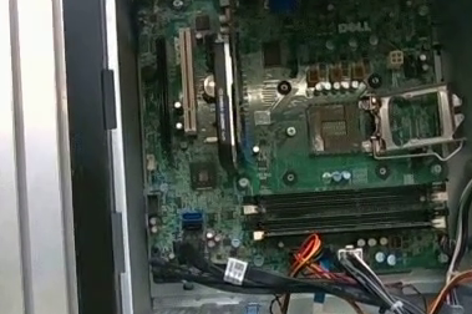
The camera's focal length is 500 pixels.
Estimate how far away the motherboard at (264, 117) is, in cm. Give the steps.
Physical span ≈ 24.8 cm
Edges: (143, 114), (456, 122)
Span in the image = √((456 - 143)² + (122 - 114)²) = 313 px
Depth = focal length · physical span / span in the image = 500 · 24.8 / 313 = 39.6 cm
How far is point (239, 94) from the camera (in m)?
0.409
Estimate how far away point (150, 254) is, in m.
0.406
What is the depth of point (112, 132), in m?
0.261
